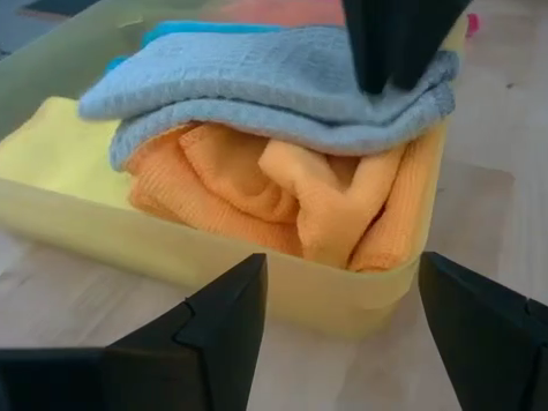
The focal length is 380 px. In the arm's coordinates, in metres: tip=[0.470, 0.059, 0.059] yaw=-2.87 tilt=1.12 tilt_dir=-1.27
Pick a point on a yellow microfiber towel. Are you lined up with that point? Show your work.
Yellow microfiber towel: pixel (49, 157)
Where the gripper would land if lowered vertically: (344, 358)
Gap right in the image ~ -0.175 m
Gap up in the image ~ 0.119 m
Image right, in the arm's axes = (cos(yaw), sin(yaw)) = (cos(-2.87), sin(-2.87)) = (-0.963, -0.268)
Image up, in the arm's axes = (-sin(yaw), cos(yaw)) = (0.268, -0.963)
Move = gap right * image right + gap up * image up = -0.175 * (-0.963, -0.268) + 0.119 * (0.268, -0.963) = (0.200, -0.068) m
Goal = tip + move = (0.470, 0.059) + (0.200, -0.068) = (0.670, -0.009) m
Distance to move = sqrt(0.200**2 + (-0.068)**2) = 0.211 m
Lined up (within 0.02 m)? 0.211 >= 0.02, so no
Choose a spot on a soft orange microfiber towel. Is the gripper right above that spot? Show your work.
Soft orange microfiber towel: pixel (298, 193)
Where the gripper would land if lowered vertically: (344, 358)
Gap right in the image ~ -0.015 m
Gap up in the image ~ 0.039 m
Image right, in the arm's axes = (cos(yaw), sin(yaw)) = (cos(-2.87), sin(-2.87)) = (-0.963, -0.268)
Image up, in the arm's axes = (-sin(yaw), cos(yaw)) = (0.268, -0.963)
Move = gap right * image right + gap up * image up = -0.015 * (-0.963, -0.268) + 0.039 * (0.268, -0.963) = (0.025, -0.034) m
Goal = tip + move = (0.470, 0.059) + (0.025, -0.034) = (0.495, 0.025) m
Distance to move = sqrt(0.025**2 + (-0.034)**2) = 0.042 m
Lined up (within 0.02 m)? 0.042 >= 0.02, so no
